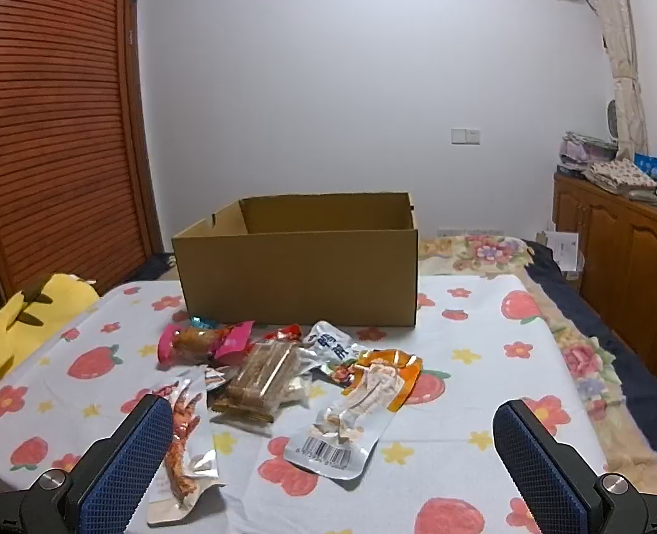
the snack packets located at (275, 374) or pixel (320, 524) farther away	the snack packets located at (275, 374)
pixel (536, 294) camera depth	1.07 m
distance from pixel (551, 416) to the snack packets located at (275, 374)	0.26 m
pixel (319, 115) depth (from camera)	2.12 m
front-most of pixel (643, 360), pixel (357, 131)	pixel (643, 360)
pixel (551, 416) range from camera	0.28 m
camera depth of pixel (90, 473)	0.06 m
pixel (357, 131) ↔ pixel (320, 524) distance	2.15 m
